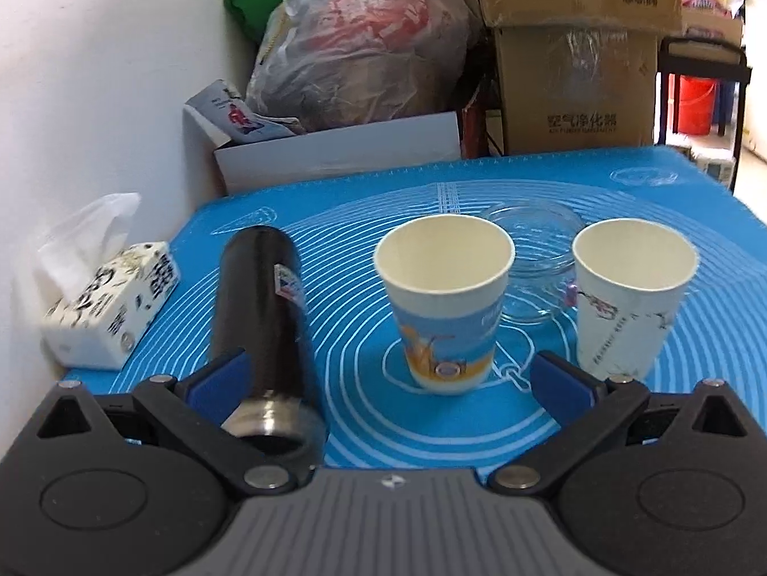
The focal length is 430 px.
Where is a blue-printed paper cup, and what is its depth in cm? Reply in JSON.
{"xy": [441, 266], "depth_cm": 24.1}
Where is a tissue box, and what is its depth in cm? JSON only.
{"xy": [96, 330], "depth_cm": 27.0}
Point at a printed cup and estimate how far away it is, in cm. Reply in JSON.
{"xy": [634, 266], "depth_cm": 21.8}
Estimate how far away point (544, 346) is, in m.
0.26
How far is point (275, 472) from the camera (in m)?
0.06
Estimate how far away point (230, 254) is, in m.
0.30
